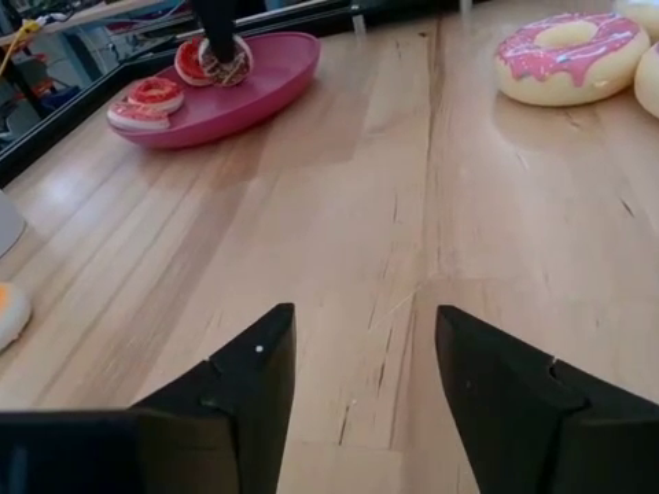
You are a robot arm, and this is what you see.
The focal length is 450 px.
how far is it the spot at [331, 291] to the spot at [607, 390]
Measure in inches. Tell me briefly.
approx 5.5 inches
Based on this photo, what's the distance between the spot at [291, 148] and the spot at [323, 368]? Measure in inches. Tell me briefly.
About 7.2 inches.
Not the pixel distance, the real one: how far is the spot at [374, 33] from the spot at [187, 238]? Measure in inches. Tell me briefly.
Around 12.3 inches, point to point.
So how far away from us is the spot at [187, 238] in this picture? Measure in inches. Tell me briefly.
10.3 inches, roughly.
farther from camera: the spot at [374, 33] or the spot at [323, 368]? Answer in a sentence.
The spot at [374, 33] is more distant.
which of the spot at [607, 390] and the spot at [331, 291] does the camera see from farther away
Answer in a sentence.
My answer is the spot at [331, 291].
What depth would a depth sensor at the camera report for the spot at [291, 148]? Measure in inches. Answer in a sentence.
Its depth is about 12.2 inches.
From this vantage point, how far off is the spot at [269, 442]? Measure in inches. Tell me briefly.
Roughly 3.1 inches.
